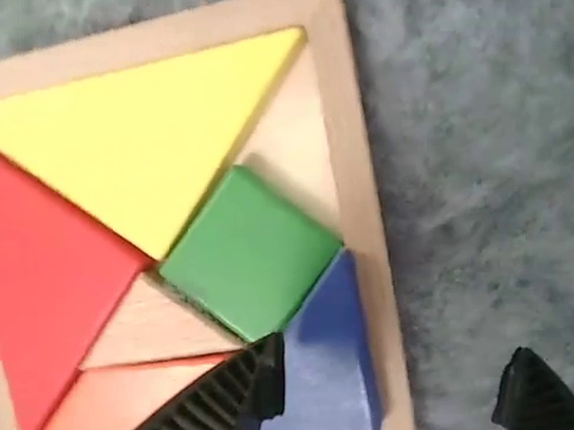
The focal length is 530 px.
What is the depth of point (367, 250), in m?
0.132
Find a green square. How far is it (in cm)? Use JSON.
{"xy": [252, 253], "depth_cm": 13.5}
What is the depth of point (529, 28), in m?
0.125
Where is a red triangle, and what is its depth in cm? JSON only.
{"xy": [26, 280], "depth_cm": 14.5}
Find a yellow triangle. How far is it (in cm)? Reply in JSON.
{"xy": [132, 130], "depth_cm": 13.5}
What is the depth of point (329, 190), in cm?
13.6
